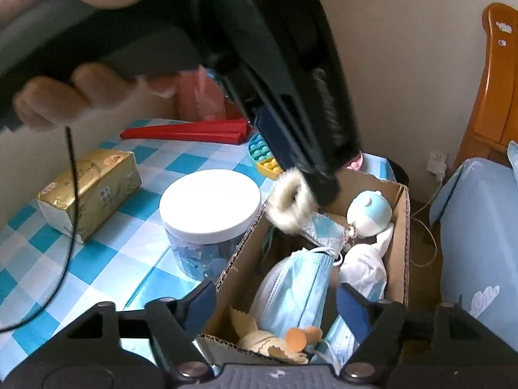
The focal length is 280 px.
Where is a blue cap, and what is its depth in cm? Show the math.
Pixel: (371, 210)
Edges: (357, 195), (380, 232)
Apparent span = sqrt((380 - 357)**2 + (232 - 195)**2) = 44 px
Physical span ~ 4.6 cm
Distance = focal length * physical span / apparent span = 280 * 4.6 / 44 = 29.3 cm
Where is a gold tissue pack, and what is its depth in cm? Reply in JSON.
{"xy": [90, 189], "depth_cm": 28.6}
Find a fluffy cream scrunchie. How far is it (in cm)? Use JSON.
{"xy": [287, 201], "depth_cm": 18.4}
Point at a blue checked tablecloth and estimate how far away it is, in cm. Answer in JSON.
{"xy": [117, 246], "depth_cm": 29.7}
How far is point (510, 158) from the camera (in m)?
0.708
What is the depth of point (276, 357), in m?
0.153
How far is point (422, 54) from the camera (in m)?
0.823
